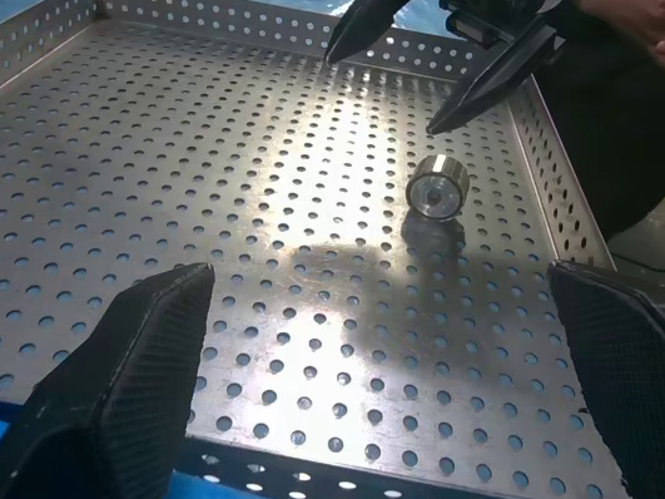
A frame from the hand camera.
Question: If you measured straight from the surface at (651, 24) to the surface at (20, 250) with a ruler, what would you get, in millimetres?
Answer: 562 mm.

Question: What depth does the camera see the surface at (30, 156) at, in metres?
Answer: 0.298 m.

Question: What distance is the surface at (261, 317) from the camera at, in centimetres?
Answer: 23.5 cm.

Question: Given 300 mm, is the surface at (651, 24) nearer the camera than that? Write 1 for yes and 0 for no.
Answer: 0

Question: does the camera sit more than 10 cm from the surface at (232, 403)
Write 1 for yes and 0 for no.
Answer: 1

